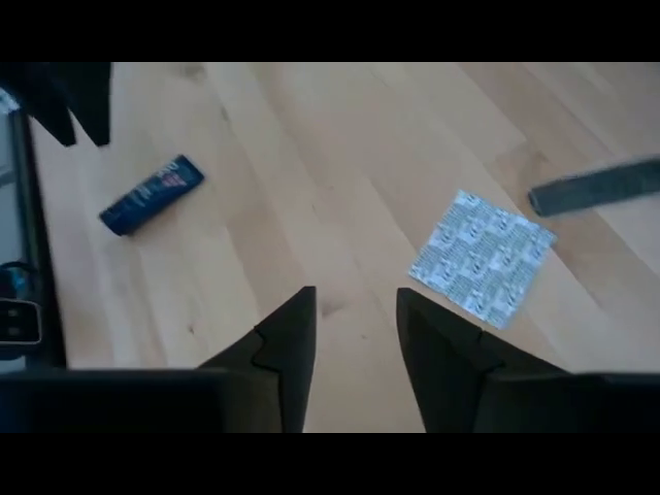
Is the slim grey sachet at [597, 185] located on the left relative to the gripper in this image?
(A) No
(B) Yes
A
